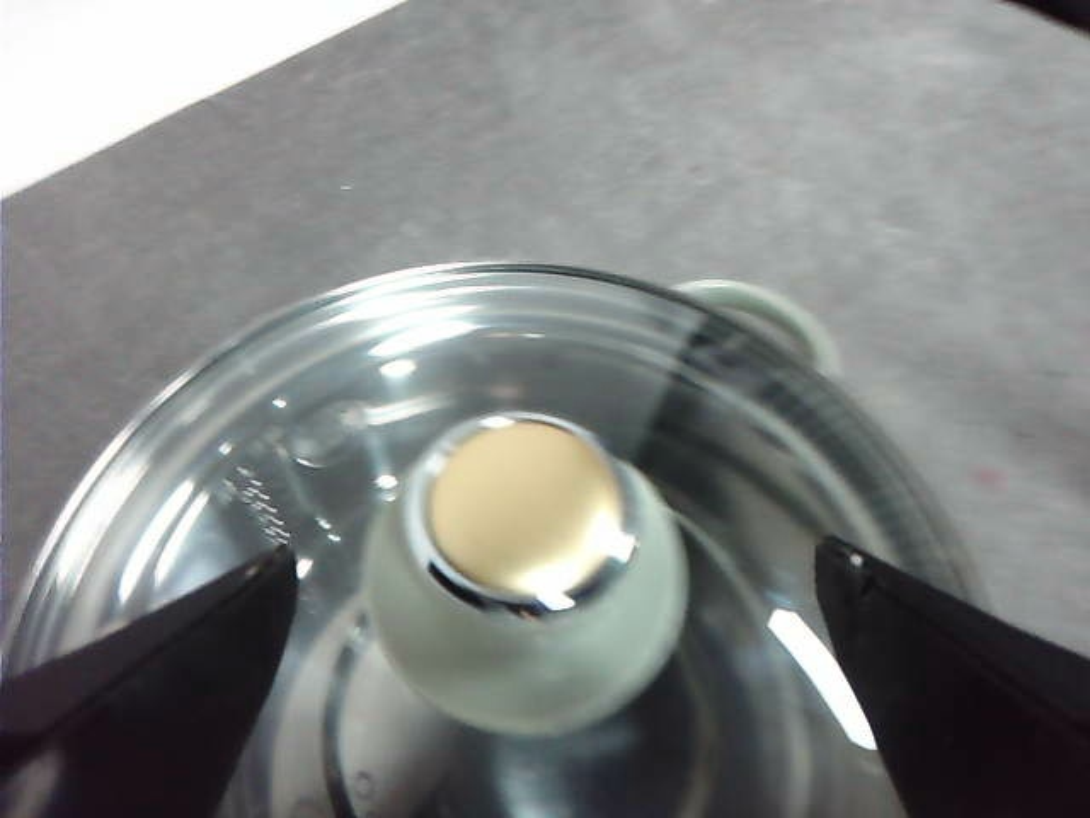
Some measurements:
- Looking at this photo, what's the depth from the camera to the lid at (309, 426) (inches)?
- Approximately 9.6 inches.
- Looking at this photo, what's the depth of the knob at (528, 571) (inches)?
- Approximately 6.1 inches.
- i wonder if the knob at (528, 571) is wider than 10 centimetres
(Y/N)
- N
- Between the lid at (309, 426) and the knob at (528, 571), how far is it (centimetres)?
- Roughly 11.9 centimetres.
